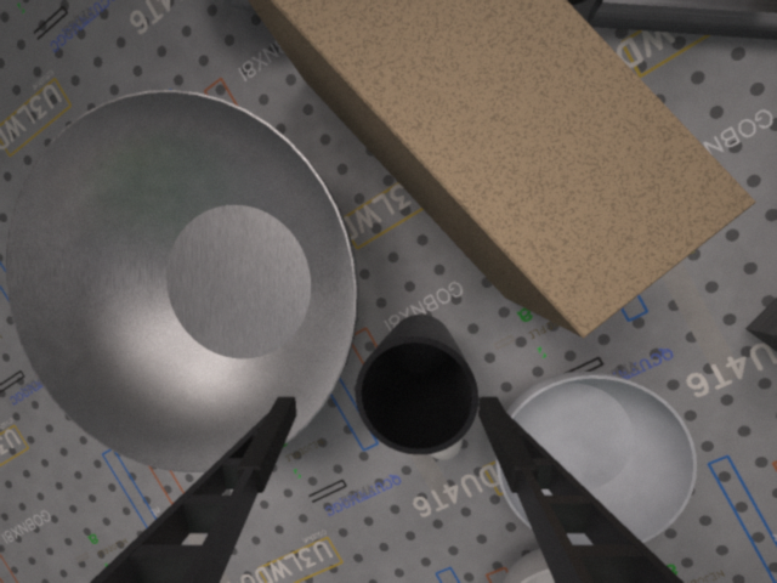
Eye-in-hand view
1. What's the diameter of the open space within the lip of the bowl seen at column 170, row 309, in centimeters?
20.9
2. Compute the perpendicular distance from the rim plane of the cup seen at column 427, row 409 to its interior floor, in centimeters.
8.5
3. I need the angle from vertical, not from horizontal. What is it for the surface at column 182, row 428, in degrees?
30
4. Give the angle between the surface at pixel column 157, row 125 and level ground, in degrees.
67
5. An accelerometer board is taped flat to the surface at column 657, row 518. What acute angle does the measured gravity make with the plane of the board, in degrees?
7
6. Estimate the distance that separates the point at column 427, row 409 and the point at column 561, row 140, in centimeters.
14.2
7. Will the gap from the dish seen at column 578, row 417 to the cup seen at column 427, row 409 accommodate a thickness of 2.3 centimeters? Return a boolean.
true
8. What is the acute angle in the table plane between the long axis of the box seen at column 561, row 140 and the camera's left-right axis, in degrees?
47
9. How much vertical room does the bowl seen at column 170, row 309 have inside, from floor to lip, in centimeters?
6.4
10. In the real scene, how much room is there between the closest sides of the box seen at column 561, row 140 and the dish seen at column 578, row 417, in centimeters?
5.1
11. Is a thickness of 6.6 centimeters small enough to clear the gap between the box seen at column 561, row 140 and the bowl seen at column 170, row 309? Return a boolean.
false
